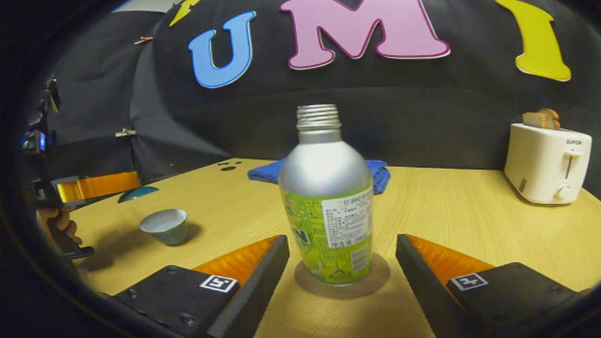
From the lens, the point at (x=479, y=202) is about 10.3in away.
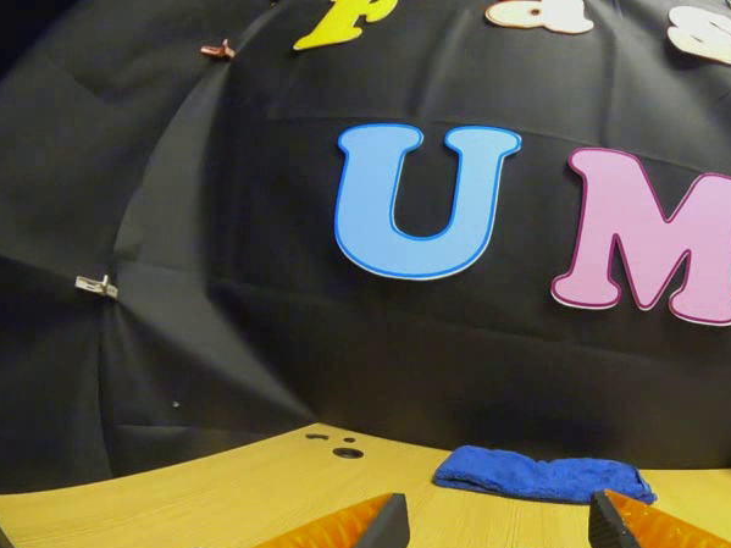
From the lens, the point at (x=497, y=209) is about 24.6in away.
